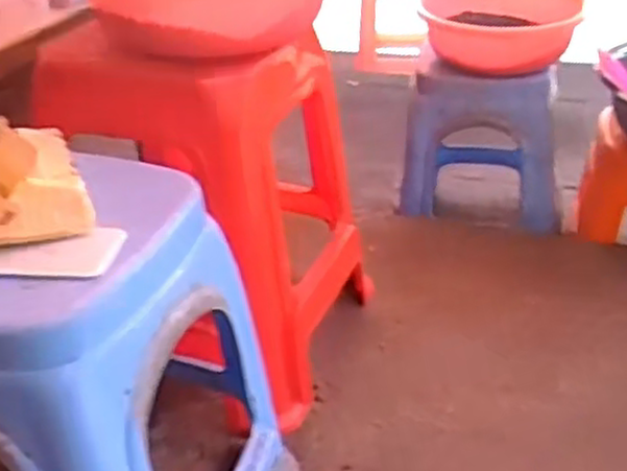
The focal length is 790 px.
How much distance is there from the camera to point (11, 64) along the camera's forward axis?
1.019 m

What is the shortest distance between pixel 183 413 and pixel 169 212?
1.525ft

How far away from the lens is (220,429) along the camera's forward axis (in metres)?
1.077

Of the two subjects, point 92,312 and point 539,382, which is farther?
point 539,382

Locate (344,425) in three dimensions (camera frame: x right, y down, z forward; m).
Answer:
(0.042, 0.254, 1.051)

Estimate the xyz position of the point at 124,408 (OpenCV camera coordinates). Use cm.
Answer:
(-14.8, 13.7, 63.9)

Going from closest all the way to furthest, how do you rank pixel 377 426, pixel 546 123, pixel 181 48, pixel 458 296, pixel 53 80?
pixel 181 48 < pixel 53 80 < pixel 377 426 < pixel 458 296 < pixel 546 123

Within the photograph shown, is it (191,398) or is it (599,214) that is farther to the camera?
(599,214)

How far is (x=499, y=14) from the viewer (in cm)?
155.3

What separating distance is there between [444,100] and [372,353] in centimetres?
58.1

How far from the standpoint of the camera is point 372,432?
1.037 m

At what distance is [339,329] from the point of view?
1179 millimetres

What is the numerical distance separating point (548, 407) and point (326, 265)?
0.360m

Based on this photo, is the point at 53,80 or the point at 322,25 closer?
the point at 53,80

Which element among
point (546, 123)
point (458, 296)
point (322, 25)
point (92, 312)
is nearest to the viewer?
point (92, 312)

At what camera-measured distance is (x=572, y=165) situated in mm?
2183

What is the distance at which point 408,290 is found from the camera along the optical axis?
1.328 metres

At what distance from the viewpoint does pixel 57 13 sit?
1162 mm

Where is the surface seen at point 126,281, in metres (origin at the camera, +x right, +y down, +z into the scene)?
(-0.142, 0.035, 0.619)

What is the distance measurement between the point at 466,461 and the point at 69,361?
574 millimetres

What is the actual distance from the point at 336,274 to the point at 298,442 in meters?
0.234

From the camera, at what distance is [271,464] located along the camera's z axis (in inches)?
34.06

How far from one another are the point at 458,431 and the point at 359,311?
0.312 meters
